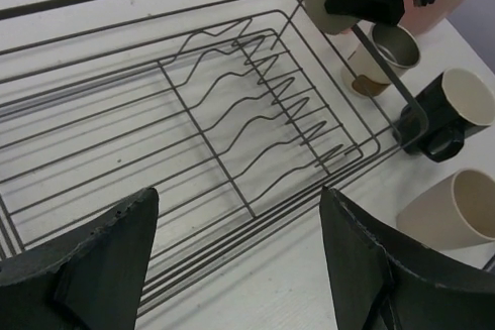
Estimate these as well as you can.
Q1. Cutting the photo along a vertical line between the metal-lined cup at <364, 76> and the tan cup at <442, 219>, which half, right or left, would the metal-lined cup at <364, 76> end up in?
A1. Left.

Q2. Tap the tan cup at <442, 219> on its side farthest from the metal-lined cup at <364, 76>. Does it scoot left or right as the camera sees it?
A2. Left.

